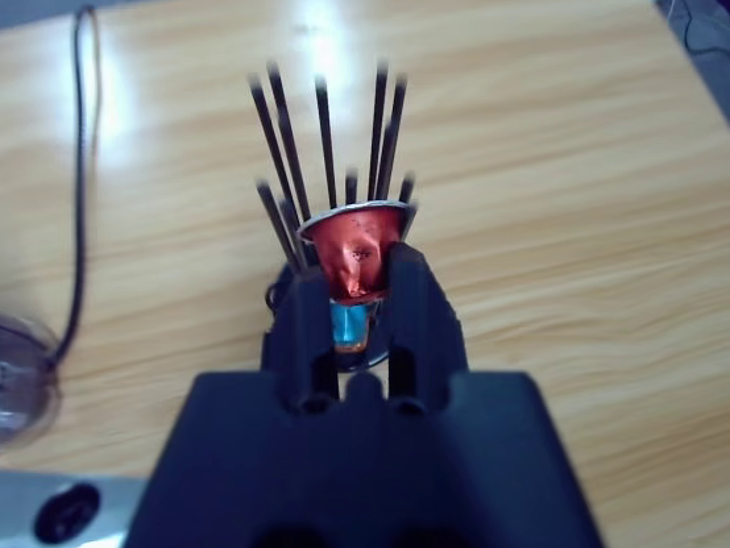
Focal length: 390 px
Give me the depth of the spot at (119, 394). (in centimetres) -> Looks like 28.1 centimetres.
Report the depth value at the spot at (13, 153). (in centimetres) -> Estimated at 34.0 centimetres.
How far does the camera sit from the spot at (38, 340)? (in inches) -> Estimated at 11.1 inches.
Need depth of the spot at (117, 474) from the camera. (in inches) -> 10.4 inches or so.
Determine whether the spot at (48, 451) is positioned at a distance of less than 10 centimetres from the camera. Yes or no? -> No.
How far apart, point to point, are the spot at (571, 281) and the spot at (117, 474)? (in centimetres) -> About 36.8 centimetres apart.
